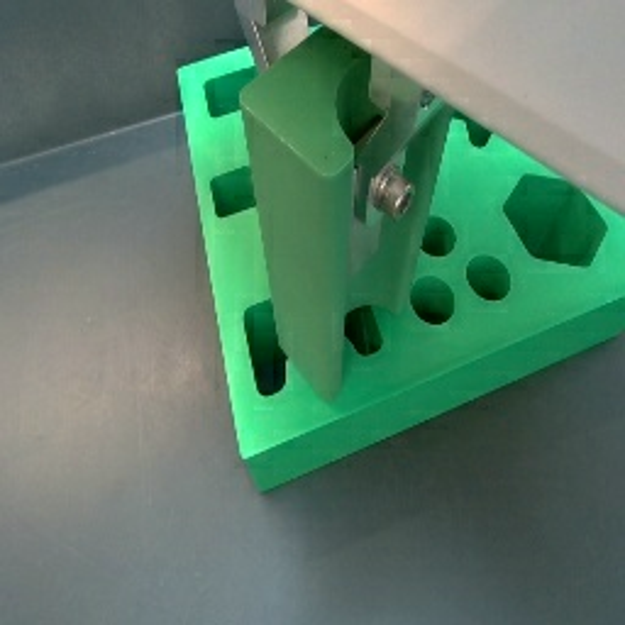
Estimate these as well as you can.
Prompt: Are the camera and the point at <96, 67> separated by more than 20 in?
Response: No.

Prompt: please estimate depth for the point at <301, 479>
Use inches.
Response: 8.1 in.

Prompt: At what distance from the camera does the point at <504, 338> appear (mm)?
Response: 179 mm.

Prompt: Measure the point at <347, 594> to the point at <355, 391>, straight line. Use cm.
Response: 7.6 cm.

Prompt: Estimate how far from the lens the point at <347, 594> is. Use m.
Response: 0.183 m.

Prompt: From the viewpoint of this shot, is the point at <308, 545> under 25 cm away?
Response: Yes.

